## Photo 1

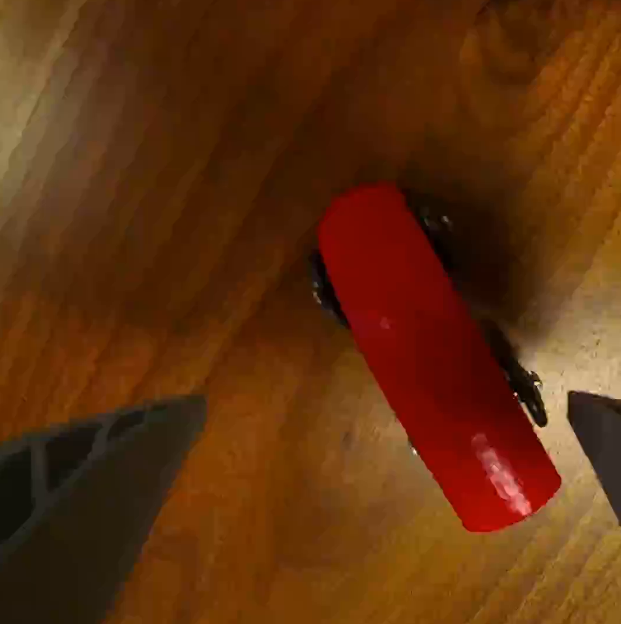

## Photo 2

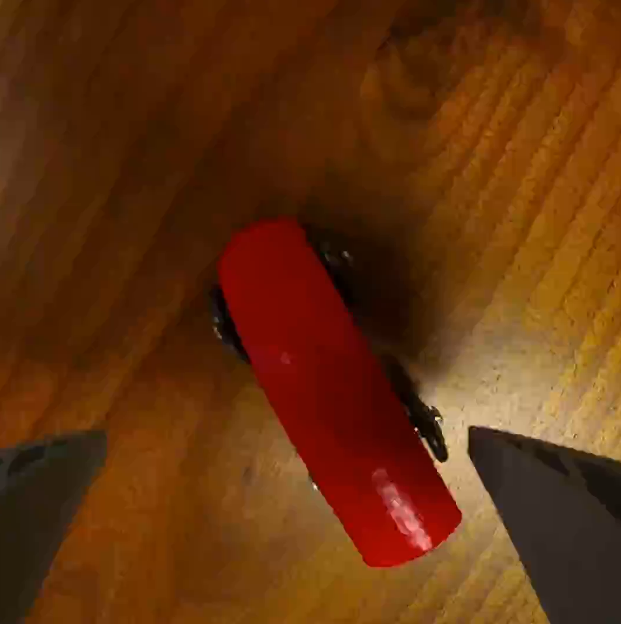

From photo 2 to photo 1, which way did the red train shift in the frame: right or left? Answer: Right
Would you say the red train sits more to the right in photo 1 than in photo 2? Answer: Yes
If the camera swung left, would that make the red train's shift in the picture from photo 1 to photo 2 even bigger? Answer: No
